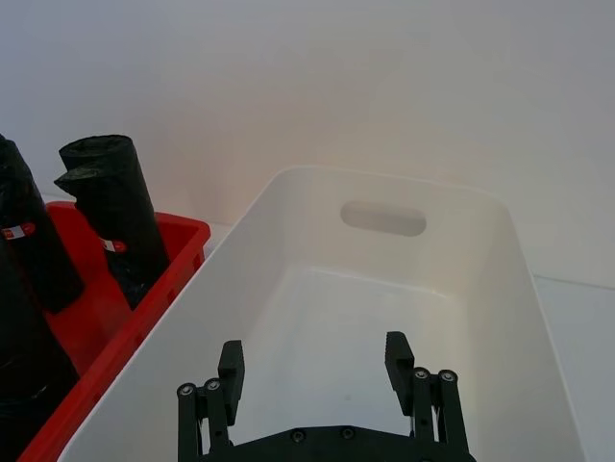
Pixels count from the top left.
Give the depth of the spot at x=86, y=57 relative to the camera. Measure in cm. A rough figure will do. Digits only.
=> 39
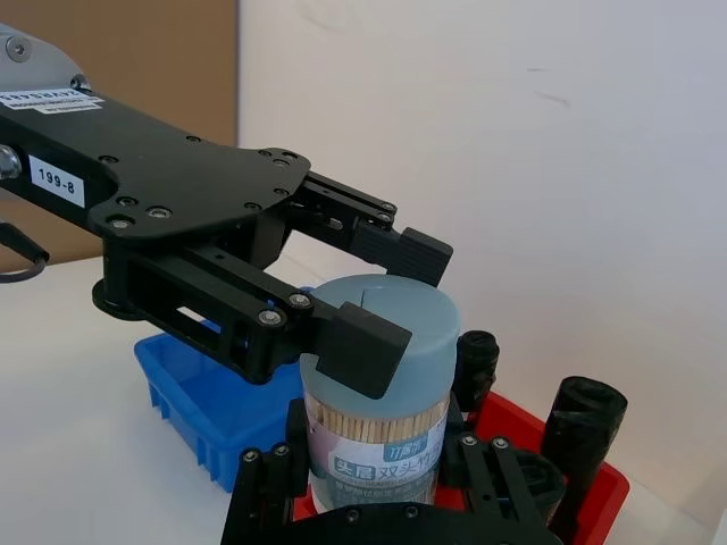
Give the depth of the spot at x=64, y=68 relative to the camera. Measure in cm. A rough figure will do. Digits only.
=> 16
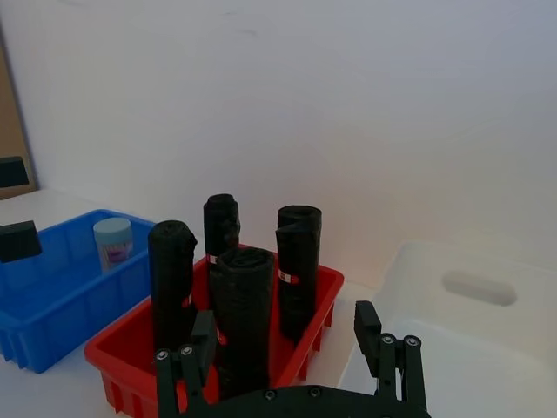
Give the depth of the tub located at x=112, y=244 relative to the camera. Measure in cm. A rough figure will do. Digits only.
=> 47
